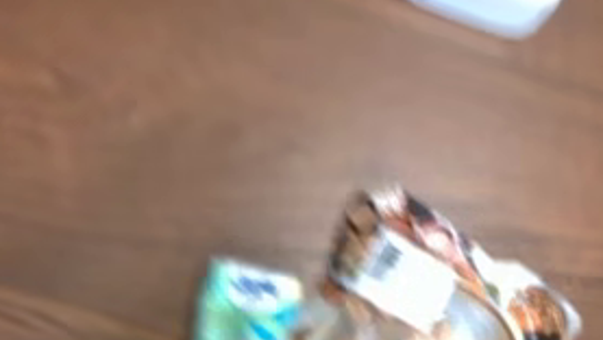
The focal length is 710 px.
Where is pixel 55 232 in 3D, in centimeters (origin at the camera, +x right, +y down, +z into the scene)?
(-13.3, 3.6, 41.5)

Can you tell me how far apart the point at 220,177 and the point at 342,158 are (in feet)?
0.237

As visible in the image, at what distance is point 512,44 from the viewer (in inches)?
17.77

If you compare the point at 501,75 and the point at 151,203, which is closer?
the point at 151,203

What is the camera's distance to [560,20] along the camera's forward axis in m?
0.456

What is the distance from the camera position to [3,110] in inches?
16.64

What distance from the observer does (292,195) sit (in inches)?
16.82

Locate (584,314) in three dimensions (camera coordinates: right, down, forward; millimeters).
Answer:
(183, 93, 429)

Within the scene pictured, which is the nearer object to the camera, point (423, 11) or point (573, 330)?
point (573, 330)

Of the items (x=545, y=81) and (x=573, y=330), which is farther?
(x=545, y=81)

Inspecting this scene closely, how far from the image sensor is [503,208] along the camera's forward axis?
1.429 ft

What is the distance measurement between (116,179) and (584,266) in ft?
0.953

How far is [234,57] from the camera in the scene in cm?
43.7

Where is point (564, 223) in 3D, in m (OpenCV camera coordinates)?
(0.170, 0.034, 0.437)

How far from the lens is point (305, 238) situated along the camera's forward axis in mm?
424

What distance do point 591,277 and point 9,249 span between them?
0.345m

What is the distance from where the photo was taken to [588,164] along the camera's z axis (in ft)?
1.457

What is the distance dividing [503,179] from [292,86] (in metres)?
0.143

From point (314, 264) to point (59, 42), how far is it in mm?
188

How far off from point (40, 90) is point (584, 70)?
330 millimetres

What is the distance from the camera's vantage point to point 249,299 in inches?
15.22
